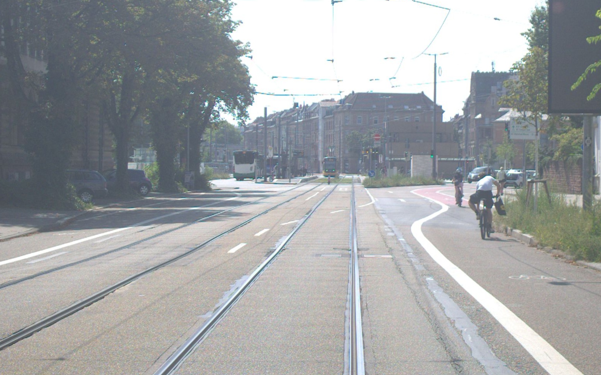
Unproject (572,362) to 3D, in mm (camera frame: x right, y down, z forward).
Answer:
(2178, 1396, 10670)

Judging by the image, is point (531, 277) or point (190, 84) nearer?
point (531, 277)

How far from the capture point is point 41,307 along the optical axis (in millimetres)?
14618

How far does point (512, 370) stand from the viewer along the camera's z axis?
10232mm

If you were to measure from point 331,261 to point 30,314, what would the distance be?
8.74m

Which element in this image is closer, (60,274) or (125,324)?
(125,324)

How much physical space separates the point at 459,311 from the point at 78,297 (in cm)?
461

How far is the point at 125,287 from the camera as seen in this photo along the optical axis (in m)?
17.1

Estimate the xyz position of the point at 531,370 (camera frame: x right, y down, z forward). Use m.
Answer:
(1.78, 1.40, 10.24)

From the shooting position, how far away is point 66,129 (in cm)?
4957

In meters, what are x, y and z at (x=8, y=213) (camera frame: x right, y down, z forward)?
(-8.96, 0.79, 41.09)

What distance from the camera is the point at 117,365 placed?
10.4 metres

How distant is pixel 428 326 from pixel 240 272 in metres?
6.72

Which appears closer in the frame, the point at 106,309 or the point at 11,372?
the point at 11,372

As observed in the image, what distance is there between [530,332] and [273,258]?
10.3 metres

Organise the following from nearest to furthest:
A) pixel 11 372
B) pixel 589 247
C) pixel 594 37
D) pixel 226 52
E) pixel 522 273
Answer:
pixel 11 372
pixel 522 273
pixel 589 247
pixel 594 37
pixel 226 52

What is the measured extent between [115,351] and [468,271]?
990cm

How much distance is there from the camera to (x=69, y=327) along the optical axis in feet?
41.9

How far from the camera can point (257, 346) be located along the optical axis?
11.6 metres

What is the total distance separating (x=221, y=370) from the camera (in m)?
10.2

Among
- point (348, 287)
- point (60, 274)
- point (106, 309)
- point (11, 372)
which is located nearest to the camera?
point (11, 372)

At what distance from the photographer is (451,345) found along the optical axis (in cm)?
1160

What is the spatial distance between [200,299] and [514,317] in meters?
3.86
